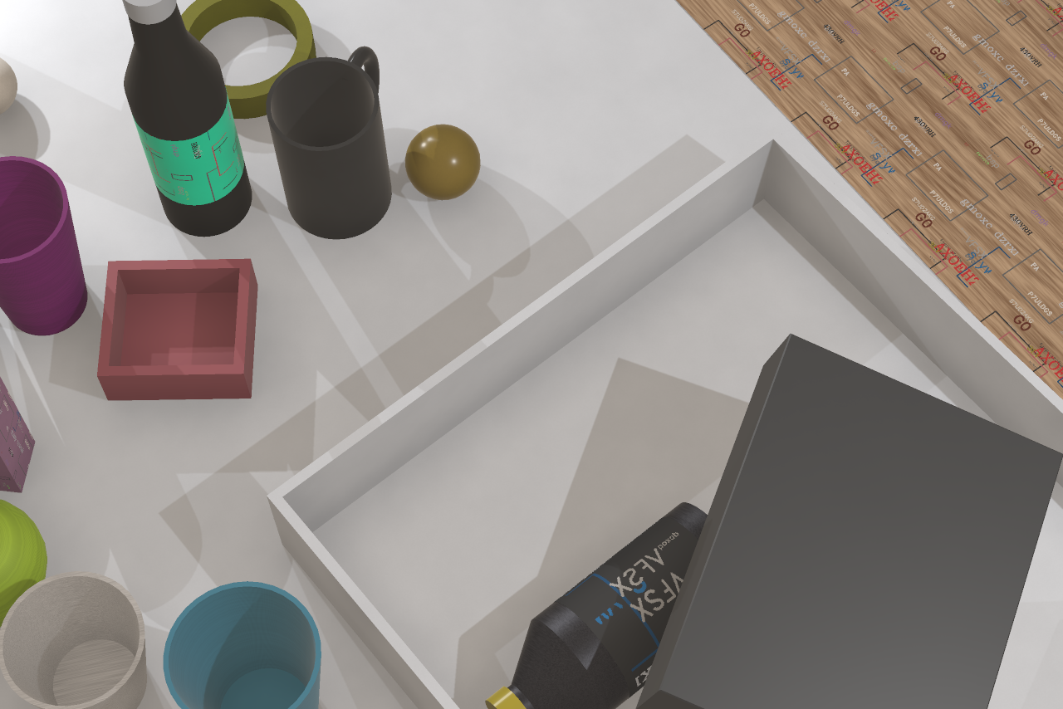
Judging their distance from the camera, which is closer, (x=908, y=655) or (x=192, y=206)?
(x=908, y=655)

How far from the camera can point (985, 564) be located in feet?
3.806

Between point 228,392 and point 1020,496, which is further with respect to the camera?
point 228,392

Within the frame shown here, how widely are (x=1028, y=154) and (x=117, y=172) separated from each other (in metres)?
1.310

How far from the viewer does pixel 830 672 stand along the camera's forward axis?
3.680ft

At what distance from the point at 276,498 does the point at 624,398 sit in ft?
0.788

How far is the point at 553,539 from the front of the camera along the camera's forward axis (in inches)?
50.11

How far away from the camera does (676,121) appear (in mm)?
1417

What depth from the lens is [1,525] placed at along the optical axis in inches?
47.71

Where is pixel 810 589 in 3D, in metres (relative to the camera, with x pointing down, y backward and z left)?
(0.128, -1.136, -0.152)

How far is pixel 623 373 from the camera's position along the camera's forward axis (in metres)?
1.325

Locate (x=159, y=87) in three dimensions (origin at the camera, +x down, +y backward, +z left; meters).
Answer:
(-0.160, -1.242, 0.222)

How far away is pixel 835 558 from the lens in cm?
114.5

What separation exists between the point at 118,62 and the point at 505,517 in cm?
44.1

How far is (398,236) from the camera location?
4.521ft

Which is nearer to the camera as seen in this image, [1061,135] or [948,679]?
[948,679]

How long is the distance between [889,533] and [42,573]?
495 millimetres
